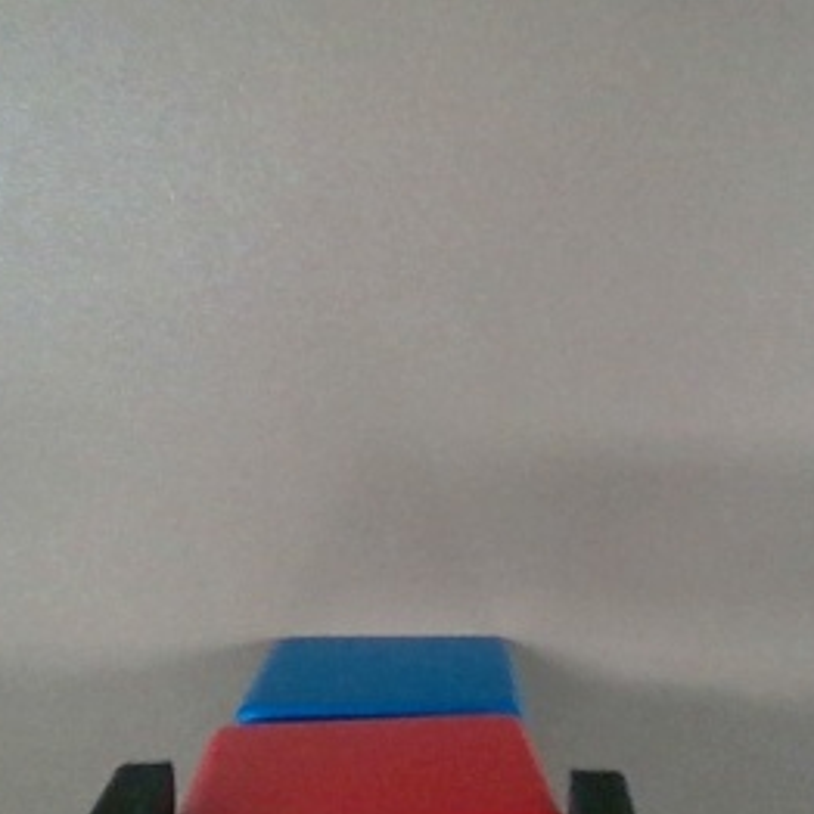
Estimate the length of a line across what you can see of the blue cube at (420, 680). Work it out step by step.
Real size ≈ 4.8 cm
Edges: (253, 680), (514, 680)
Size in the image = 514 - 253 = 261 px
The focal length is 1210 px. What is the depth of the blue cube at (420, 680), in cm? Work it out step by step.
Distance = focal length × real size / size in the image = 1210 × 4.8 / 261 = 22.3 cm
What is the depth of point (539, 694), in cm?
24.6
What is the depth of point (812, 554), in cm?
24.6
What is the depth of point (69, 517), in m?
0.24
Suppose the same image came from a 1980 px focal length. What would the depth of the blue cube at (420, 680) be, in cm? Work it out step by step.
Distance = focal length × real size / size in the image = 1980 × 4.8 / 261 = 36.4 cm
